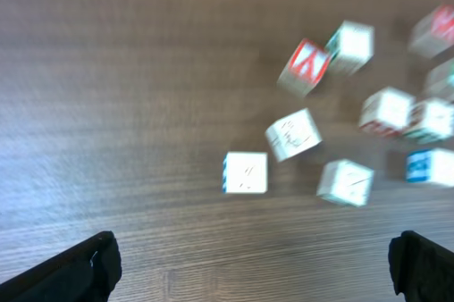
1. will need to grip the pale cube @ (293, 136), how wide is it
41 mm
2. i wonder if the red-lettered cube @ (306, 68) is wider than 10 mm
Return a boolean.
true
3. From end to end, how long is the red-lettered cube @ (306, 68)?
44 mm
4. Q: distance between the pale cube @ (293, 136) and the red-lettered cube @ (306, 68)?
59 mm
